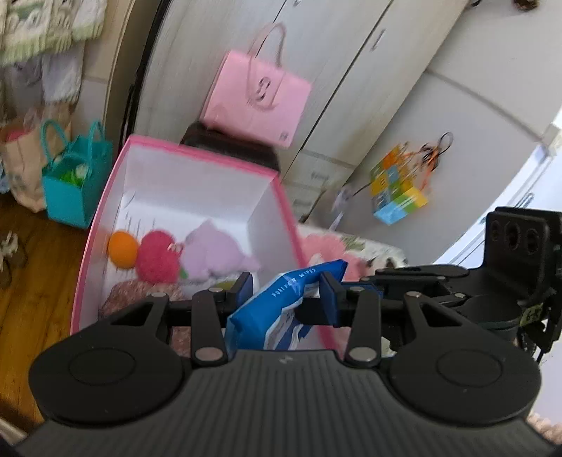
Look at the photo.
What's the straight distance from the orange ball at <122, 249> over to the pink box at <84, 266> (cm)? 10
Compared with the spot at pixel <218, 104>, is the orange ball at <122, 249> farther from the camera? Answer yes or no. no
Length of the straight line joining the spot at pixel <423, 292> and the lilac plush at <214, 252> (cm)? 23
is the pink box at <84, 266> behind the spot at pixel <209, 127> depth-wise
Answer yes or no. no
